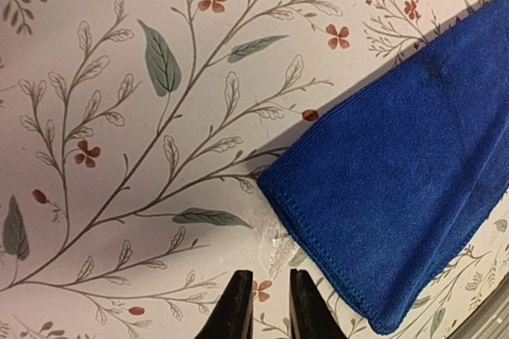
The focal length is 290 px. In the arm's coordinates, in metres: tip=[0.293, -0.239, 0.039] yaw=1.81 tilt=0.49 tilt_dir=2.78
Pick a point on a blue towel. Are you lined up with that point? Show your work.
Blue towel: pixel (389, 184)
Going straight down, the gripper lands at: (249, 242)
Offset right in the picture ≈ 0.074 m
Offset up in the picture ≈ 0.022 m
Picture right, in the arm's axes = (cos(yaw), sin(yaw)) = (cos(1.81), sin(1.81)) = (-0.237, 0.972)
Picture up, in the arm's axes = (-sin(yaw), cos(yaw)) = (-0.972, -0.237)
Move = offset right * picture right + offset up * picture up = 0.074 * (-0.237, 0.972) + 0.022 * (-0.972, -0.237) = (-0.039, 0.067) m
Goal = tip + move = (0.293, -0.239) + (-0.039, 0.067) = (0.254, -0.172) m
Length of the move = sqrt((-0.039)^2 + 0.067^2) = 0.078 m
Lined up (within 0.02 m)? 0.078 >= 0.02, so no
